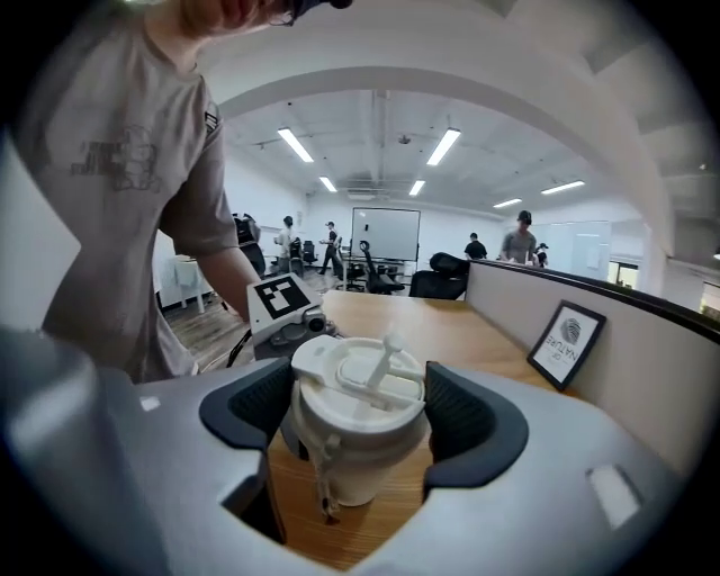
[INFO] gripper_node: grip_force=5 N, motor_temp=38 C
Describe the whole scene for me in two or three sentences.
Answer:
A gripper is positioned around a white lidded cup on a wooden table, and a person in a short-sleeved shirt stands close by on the left. Behind the table is a bright white room with ceiling lights, office chairs and a whiteboard. Several other people are farther back in the room.
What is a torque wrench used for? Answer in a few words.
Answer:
Tightening bolts to a set torque
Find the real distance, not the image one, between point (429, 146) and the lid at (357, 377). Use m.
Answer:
4.77 meters
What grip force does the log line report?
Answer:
The log line reports a grip force of 5 N.
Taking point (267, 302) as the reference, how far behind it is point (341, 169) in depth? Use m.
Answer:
4.43 meters
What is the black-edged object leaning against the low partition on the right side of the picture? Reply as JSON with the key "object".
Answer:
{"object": "picture frame"}
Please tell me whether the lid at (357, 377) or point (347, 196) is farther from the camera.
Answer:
point (347, 196)
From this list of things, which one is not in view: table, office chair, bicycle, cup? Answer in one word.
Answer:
Bicycle
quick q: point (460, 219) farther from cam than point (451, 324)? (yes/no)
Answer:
yes
